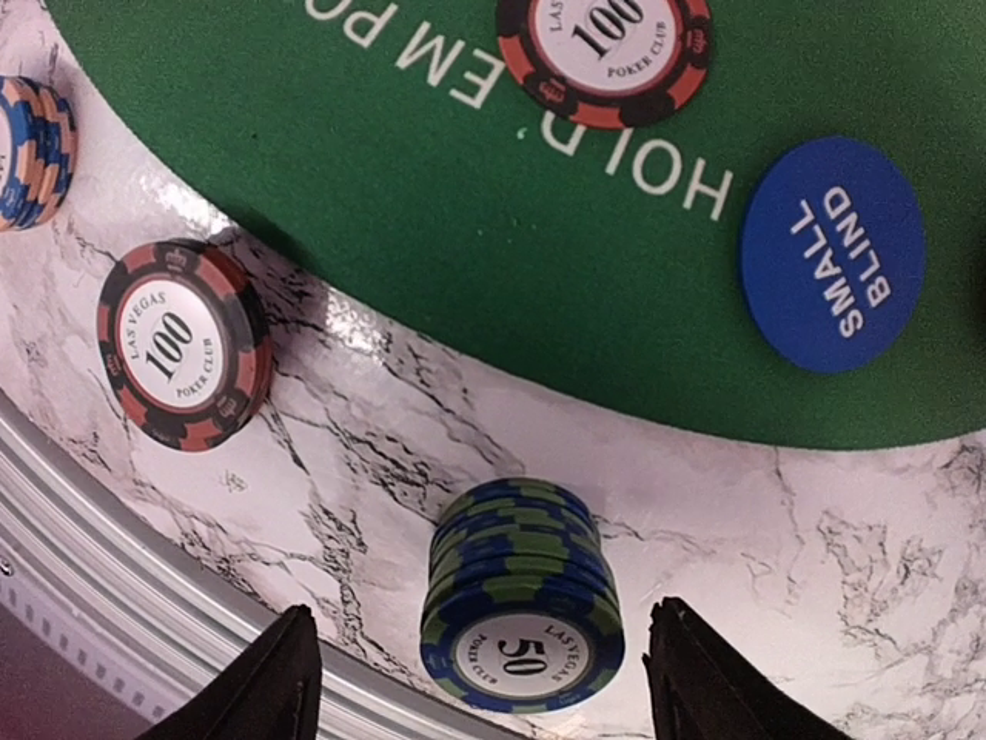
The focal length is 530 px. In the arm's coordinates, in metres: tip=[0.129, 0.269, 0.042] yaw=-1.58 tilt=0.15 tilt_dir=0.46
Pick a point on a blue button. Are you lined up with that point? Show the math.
Blue button: pixel (834, 230)
Going straight down, the gripper lands at: (486, 635)
Error right in the image: about 0.068 m
Error up in the image: about 0.076 m
Image right, in the arm's axes = (cos(yaw), sin(yaw)) = (cos(-1.58), sin(-1.58)) = (-0.009, -1.000)
Image up, in the arm's axes = (-sin(yaw), cos(yaw)) = (1.000, -0.009)
Move = error right * image right + error up * image up = 0.068 * (-0.009, -1.000) + 0.076 * (1.000, -0.009) = (0.075, -0.069) m
Target = tip + move = (0.129, 0.269) + (0.075, -0.069) = (0.204, 0.200) m
Distance to move = sqrt(0.075^2 + (-0.069)^2) = 0.102 m
Lined up (within 0.02 m)? 0.102 >= 0.02, so no
